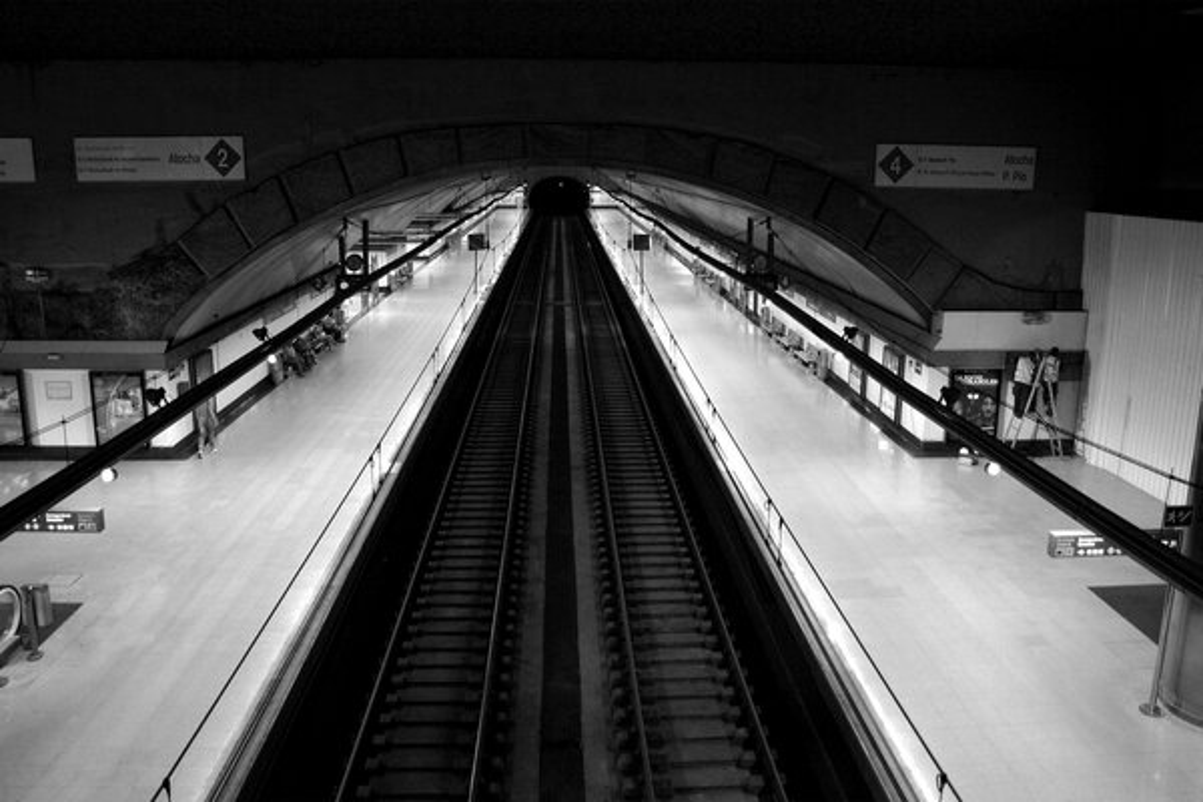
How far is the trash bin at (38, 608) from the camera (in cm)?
914.5
